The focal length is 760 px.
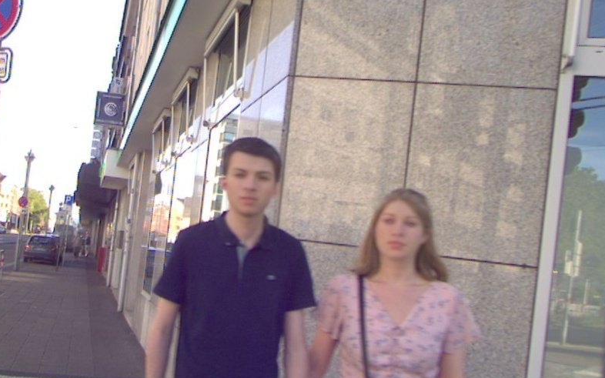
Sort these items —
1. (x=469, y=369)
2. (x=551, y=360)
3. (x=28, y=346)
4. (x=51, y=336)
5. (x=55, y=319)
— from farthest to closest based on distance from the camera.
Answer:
(x=55, y=319) → (x=51, y=336) → (x=28, y=346) → (x=551, y=360) → (x=469, y=369)

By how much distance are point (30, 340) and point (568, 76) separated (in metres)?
8.05

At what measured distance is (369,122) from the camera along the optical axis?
4198 mm

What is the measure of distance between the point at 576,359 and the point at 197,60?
15.7 ft

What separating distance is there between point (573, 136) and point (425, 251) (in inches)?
78.2

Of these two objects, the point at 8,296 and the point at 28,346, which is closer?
the point at 28,346

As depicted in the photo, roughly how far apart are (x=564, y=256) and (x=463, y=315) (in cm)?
176

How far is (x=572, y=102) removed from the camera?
162 inches

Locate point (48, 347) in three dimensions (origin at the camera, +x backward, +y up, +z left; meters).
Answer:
(-9.51, -2.00, 3.33)

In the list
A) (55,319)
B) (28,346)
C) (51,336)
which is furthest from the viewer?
(55,319)

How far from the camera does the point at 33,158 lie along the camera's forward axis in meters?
27.8

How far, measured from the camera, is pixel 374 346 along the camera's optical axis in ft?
7.54

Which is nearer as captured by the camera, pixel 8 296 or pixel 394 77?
pixel 394 77

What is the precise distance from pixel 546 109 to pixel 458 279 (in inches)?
75.8

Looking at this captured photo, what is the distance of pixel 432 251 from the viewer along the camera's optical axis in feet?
7.97

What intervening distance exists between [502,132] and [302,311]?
2070mm

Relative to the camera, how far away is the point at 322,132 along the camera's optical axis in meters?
4.23

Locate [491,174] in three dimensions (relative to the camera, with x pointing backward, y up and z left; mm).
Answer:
(-4107, 63, -926)

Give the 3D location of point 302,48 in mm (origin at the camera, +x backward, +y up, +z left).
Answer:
(-4263, 732, 18)

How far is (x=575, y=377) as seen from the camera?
399 cm

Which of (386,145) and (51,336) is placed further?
(51,336)

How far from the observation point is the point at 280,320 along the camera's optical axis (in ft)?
7.70

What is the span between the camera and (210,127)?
683cm
